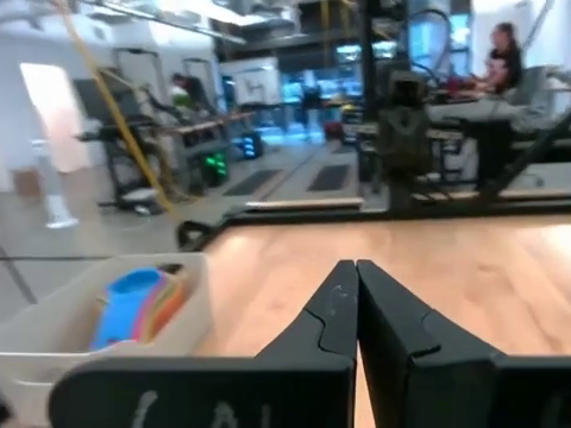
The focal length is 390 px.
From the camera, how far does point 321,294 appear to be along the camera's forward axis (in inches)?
3.25

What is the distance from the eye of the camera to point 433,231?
0.655 m

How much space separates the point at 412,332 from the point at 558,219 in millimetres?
715

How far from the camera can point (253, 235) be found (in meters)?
0.753

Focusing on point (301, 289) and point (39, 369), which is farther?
point (301, 289)

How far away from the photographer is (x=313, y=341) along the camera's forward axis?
0.204ft

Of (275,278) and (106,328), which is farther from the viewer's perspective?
(275,278)

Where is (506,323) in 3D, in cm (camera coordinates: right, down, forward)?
(23.1, 11.6, 38.2)

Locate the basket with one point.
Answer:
(93,327)

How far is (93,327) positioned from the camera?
44.9cm

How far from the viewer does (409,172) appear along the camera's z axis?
0.716 m

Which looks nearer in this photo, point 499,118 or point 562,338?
point 562,338

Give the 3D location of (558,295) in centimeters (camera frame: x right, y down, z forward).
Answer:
(31.6, 9.4, 41.5)

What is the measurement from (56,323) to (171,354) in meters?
0.130

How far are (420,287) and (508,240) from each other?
20.6 cm

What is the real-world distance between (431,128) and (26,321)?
0.541 m

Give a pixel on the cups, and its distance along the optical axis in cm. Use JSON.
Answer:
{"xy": [133, 310], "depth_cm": 38.0}

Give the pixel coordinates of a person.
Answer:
(502,54)

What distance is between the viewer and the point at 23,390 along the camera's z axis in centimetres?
32.9

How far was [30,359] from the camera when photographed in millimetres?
315
